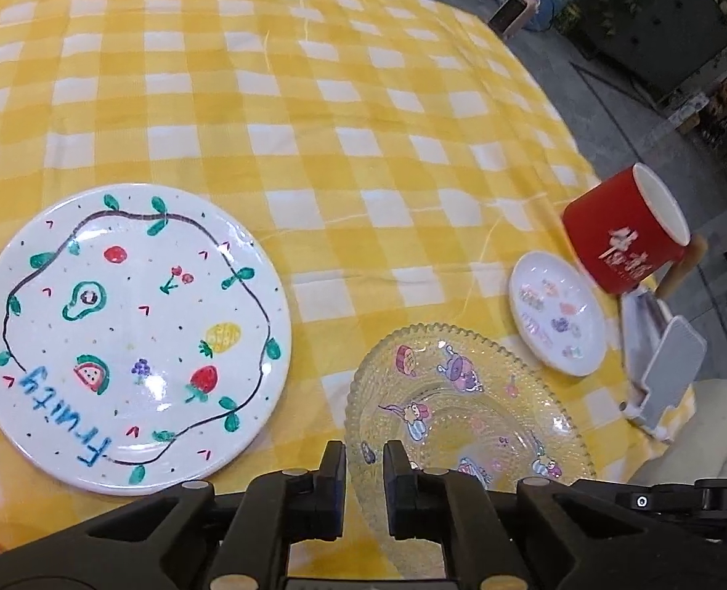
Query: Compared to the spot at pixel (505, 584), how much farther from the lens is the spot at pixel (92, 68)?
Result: approximately 184 mm
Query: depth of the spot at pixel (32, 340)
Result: approximately 158 mm
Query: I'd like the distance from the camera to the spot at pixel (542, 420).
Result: approximately 184 mm
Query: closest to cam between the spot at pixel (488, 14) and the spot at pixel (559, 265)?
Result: the spot at pixel (559, 265)
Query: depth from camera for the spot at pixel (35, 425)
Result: approximately 142 mm
